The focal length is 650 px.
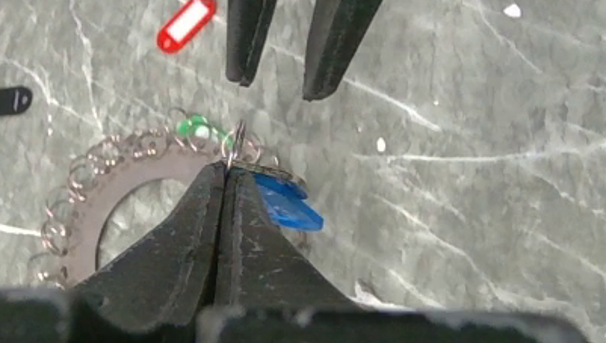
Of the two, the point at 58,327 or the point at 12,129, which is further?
the point at 12,129

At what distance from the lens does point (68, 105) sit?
0.439 metres

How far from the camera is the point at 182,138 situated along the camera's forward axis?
398 millimetres

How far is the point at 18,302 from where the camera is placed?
3.5cm

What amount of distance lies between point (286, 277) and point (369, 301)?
26.3 cm

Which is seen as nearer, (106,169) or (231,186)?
(231,186)

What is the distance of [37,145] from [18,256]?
0.075m

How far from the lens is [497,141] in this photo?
0.349 metres

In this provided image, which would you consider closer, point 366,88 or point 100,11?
point 366,88

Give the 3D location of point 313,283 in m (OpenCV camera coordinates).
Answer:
(0.001, 0.014, 0.086)

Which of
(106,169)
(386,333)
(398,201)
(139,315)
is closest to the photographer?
(386,333)

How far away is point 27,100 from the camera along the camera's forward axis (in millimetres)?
448

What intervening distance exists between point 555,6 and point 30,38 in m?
0.360

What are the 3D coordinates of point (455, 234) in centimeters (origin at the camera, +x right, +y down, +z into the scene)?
(7.7, 3.1, 34.2)

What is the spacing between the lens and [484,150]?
1.148 feet

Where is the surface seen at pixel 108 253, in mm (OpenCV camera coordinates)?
(-119, 49, 395)

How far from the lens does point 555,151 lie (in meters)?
0.340

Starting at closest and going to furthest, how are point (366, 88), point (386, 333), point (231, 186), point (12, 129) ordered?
point (386, 333) < point (231, 186) < point (366, 88) < point (12, 129)

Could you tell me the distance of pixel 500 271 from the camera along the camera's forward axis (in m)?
0.330

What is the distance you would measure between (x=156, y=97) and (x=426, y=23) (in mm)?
177

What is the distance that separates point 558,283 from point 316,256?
11.9 cm

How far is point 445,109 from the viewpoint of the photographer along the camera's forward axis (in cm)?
36.3

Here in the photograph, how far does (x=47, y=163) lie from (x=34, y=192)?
0.021m
